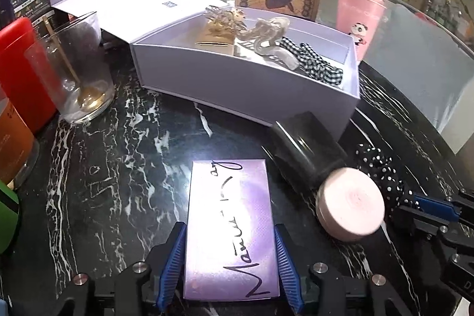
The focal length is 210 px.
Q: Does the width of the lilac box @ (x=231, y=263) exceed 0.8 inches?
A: yep
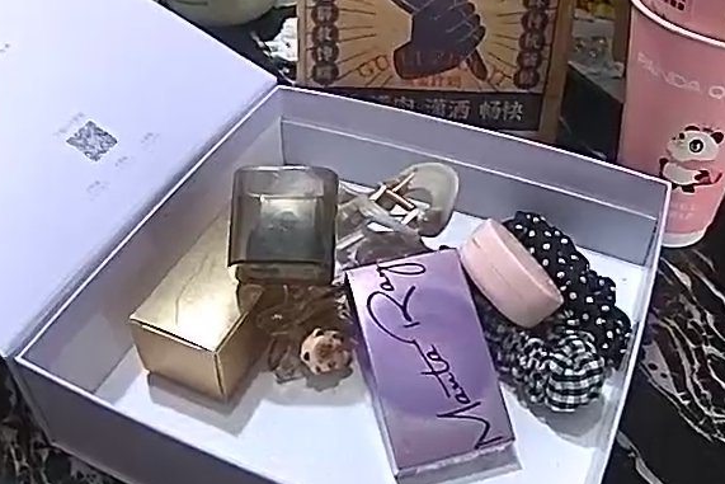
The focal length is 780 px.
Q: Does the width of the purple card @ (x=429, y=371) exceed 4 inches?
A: nope
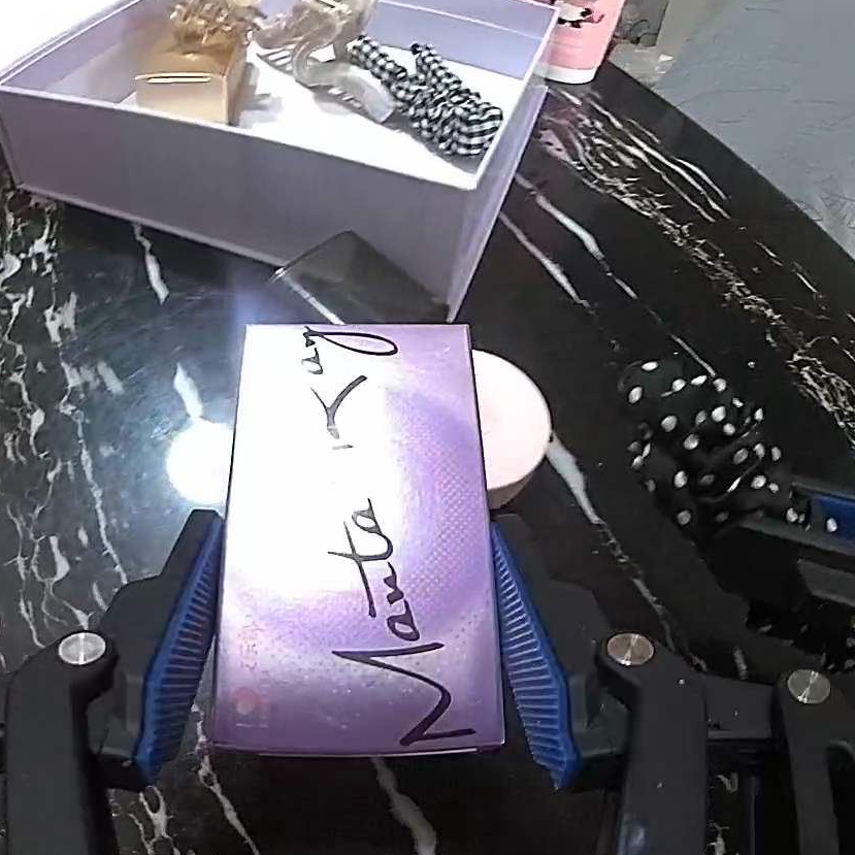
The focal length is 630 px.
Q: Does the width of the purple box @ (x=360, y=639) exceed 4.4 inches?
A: nope
